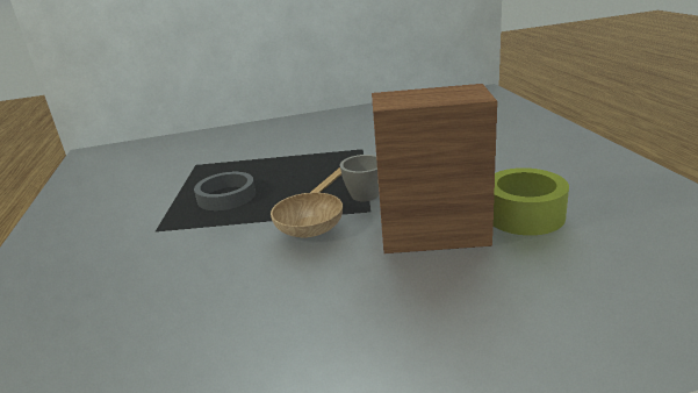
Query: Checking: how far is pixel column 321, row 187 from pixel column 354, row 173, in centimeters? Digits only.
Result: 10.0
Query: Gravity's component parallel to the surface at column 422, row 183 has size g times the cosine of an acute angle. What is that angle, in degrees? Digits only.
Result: 0
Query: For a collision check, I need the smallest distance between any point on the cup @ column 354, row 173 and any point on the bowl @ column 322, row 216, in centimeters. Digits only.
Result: 3.8
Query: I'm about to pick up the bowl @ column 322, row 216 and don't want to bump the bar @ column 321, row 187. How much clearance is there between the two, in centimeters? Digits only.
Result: 5.3
